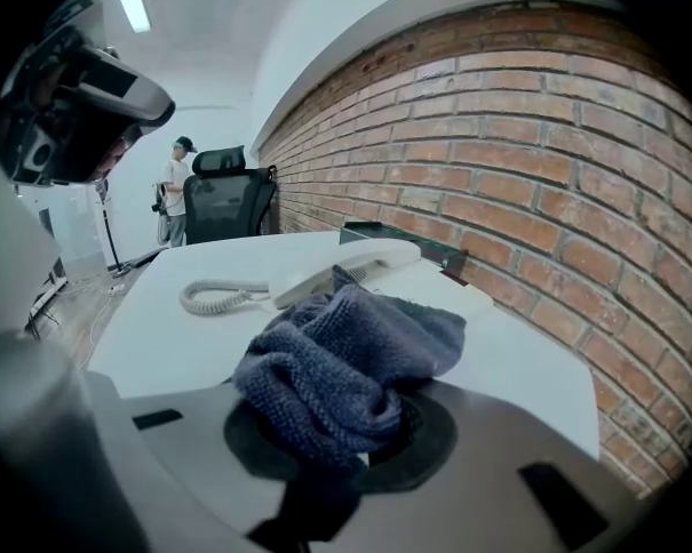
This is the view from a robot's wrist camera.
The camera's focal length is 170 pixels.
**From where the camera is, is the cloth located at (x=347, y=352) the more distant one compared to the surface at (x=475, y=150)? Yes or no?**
no

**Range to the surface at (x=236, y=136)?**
Estimated at 1838 millimeters.

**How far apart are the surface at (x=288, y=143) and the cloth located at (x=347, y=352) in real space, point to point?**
Close to 1430 millimeters.

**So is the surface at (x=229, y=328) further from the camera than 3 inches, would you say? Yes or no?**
yes

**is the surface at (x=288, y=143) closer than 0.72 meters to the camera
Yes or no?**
no

